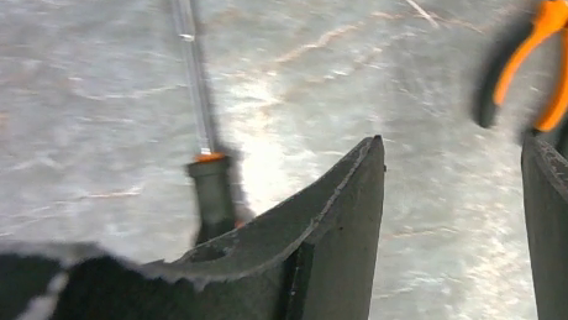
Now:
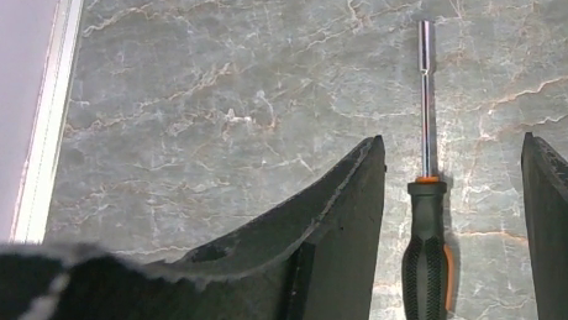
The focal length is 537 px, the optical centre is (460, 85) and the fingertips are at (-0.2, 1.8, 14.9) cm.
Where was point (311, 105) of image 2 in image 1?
[48, 92]
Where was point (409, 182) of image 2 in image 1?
[189, 163]
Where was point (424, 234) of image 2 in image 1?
[212, 216]
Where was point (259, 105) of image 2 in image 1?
out of view
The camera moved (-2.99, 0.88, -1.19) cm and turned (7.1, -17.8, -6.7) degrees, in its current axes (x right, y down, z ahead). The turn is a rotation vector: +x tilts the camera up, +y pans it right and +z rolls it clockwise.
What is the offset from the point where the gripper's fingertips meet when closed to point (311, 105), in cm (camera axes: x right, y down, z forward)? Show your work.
In image 1: (48, 92)
Lens distortion: too large to triangulate
Depth ≈ 36.0 cm
Right of the camera = (x − centre x) × depth / focal length = (311 − 460) × 36.0 / 537 = -10.0 cm
Down from the camera = (y − centre y) × depth / focal length = (105 − 85) × 36.0 / 537 = 1.3 cm
Offset = (right, down, depth) − fingertips = (-10.0, 1.3, 36.0) − (-0.2, 1.8, 14.9) = (-9.8, -0.5, 21.1) cm
Between the fingers? no
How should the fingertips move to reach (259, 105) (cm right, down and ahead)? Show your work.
In image 1: out of view, so can't triangulate
Depth ≈ 36.5 cm
Right of the camera = (x − centre x) × depth / focal length = (259 − 460) × 36.5 / 537 = -13.7 cm
Down from the camera = (y − centre y) × depth / focal length = (105 − 85) × 36.5 / 537 = 1.4 cm
Offset = (right, down, depth) − fingertips = (-13.7, 1.4, 36.5) − (-0.2, 1.8, 14.9) = (-13.5, -0.4, 21.6) cm
Between the fingers? no
